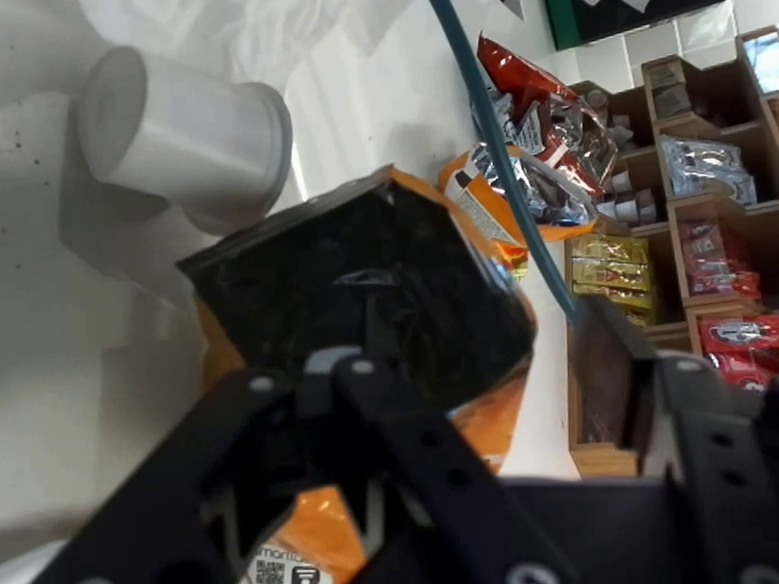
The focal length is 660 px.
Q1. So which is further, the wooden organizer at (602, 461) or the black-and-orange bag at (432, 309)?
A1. wooden organizer

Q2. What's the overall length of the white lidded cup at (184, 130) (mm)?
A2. 59

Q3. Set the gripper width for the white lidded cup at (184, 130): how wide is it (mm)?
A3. 35

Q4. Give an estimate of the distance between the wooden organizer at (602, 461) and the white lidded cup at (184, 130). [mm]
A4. 618

